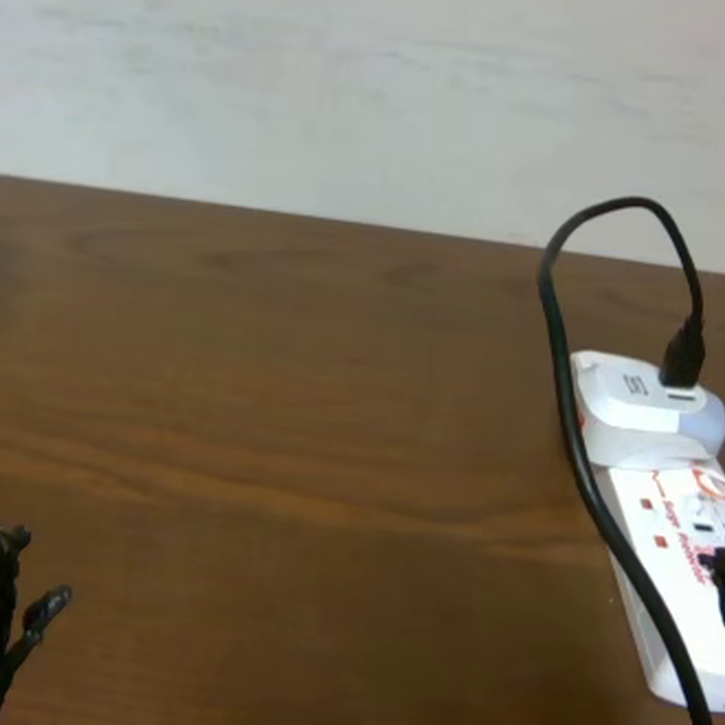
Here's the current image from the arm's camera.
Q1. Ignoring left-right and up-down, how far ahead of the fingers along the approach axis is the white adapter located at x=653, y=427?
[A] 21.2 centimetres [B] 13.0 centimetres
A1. [A]

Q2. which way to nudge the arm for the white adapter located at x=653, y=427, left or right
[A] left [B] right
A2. [B]

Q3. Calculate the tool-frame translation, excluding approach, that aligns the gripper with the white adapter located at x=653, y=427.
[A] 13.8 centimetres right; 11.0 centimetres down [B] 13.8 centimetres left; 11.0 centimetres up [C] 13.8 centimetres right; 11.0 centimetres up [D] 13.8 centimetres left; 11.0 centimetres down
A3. [A]

